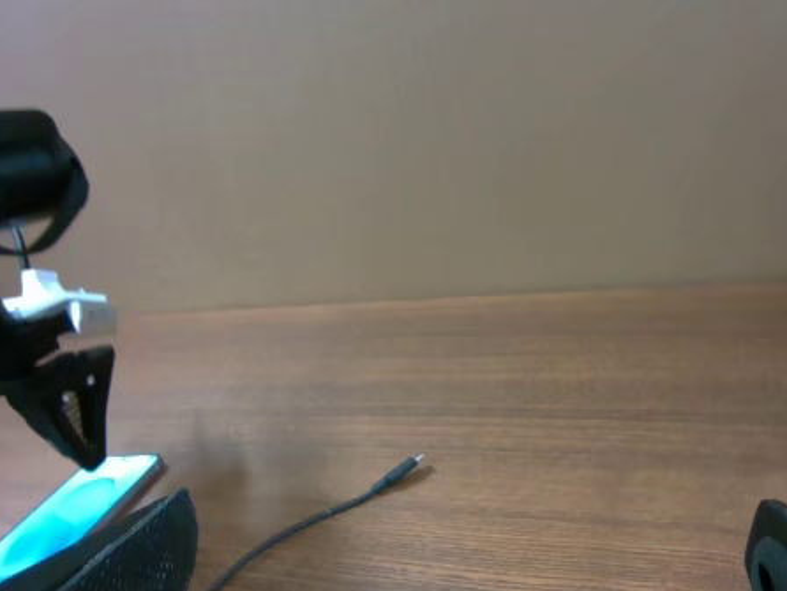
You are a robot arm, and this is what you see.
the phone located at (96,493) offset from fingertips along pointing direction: 10 inches
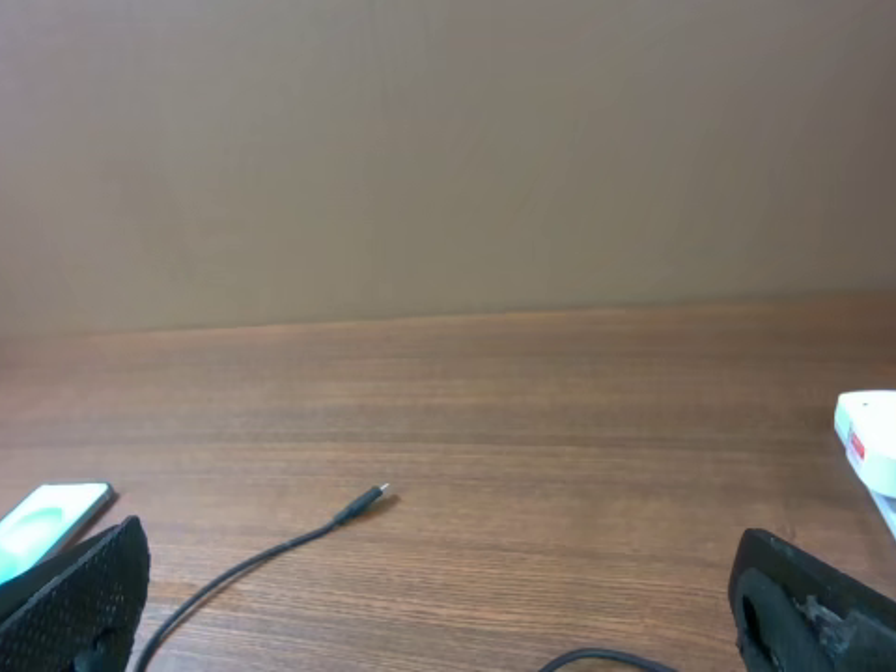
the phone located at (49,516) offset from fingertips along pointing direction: 10 inches
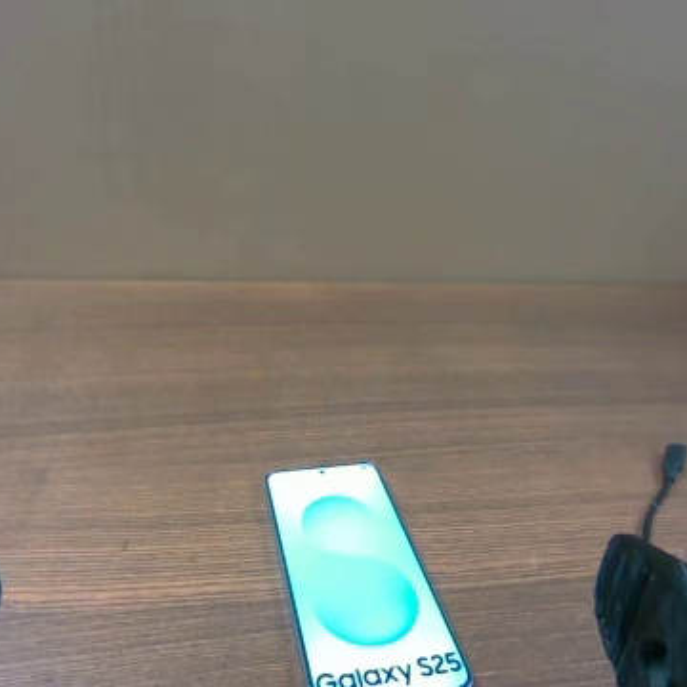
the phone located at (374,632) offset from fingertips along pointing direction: 5 inches
